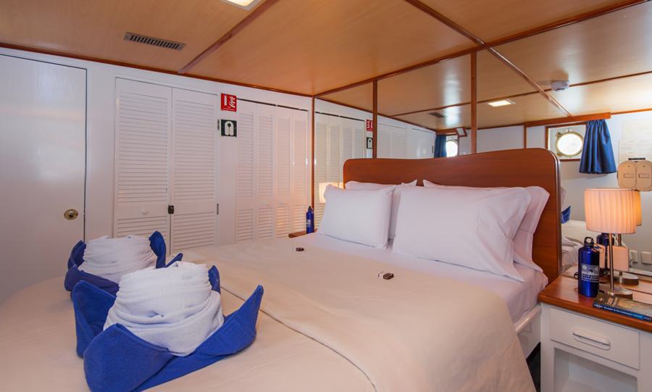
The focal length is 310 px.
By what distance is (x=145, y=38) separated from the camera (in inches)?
83.5

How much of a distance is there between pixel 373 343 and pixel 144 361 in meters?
0.56

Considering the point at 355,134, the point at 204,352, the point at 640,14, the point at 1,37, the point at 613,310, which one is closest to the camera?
the point at 204,352

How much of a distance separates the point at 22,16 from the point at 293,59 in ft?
5.35

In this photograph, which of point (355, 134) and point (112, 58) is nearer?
point (112, 58)

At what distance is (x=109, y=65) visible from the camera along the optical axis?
248 centimetres

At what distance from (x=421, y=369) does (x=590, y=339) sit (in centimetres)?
95

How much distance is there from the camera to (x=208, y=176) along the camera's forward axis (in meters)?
2.99

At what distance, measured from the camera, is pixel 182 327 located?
78 centimetres

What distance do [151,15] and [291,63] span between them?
3.47ft

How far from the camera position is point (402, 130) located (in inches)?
152

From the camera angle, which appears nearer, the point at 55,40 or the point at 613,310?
the point at 613,310

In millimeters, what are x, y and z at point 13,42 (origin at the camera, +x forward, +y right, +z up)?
(2111, -2108, 1036)

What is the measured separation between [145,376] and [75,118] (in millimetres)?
2460

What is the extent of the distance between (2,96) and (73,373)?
2.40m

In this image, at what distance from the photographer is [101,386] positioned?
652 mm

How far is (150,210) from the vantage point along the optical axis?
8.83 feet

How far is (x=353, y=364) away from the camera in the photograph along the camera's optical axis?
790mm

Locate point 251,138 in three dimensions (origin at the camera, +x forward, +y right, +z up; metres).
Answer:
(3.20, -0.77, 0.59)

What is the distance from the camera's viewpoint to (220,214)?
305 cm

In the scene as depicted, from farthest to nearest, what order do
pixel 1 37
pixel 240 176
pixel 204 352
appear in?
pixel 240 176, pixel 1 37, pixel 204 352

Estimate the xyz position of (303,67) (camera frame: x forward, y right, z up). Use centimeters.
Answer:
(267, -19, 109)

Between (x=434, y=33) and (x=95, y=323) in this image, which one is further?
(x=434, y=33)
